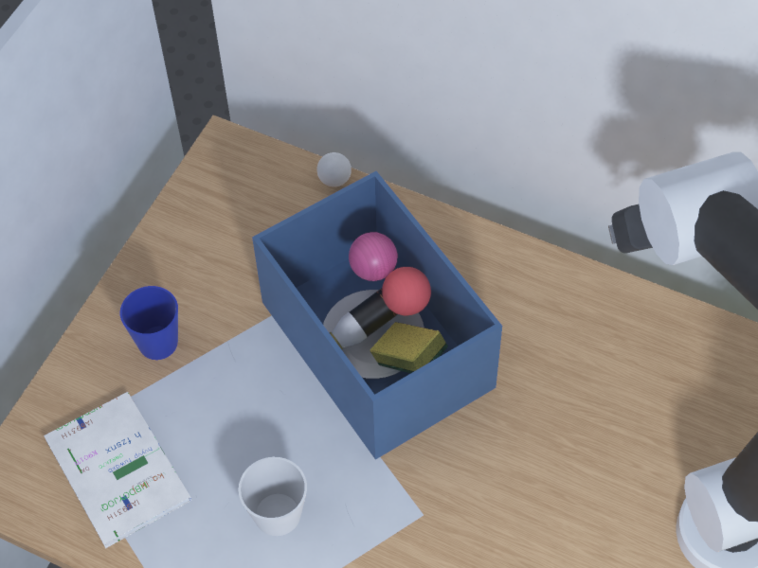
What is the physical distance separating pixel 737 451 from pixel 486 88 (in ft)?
1.982

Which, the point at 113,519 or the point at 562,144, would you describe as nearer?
the point at 113,519

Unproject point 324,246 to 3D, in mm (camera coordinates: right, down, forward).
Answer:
(-78, -53, 2136)

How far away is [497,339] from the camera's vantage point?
1.967 metres

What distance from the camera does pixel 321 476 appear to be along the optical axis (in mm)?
2019

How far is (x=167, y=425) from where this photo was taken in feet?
6.771

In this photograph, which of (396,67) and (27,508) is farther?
(396,67)

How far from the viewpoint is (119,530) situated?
6.455ft

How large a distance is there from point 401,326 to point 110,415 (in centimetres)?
41.9

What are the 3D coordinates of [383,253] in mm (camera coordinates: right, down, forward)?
(6, -42, 2024)

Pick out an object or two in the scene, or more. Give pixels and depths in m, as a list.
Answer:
- ball (333, 169): 2.234 m
- book (117, 470): 2.014 m

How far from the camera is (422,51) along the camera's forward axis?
2.088 metres

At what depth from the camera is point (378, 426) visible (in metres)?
1.954

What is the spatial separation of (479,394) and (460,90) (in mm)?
430

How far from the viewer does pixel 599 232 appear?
224.1 cm

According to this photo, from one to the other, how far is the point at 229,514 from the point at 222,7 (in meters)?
0.752

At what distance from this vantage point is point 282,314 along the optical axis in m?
2.090

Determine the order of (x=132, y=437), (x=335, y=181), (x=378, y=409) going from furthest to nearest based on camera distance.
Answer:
(x=335, y=181) > (x=132, y=437) > (x=378, y=409)
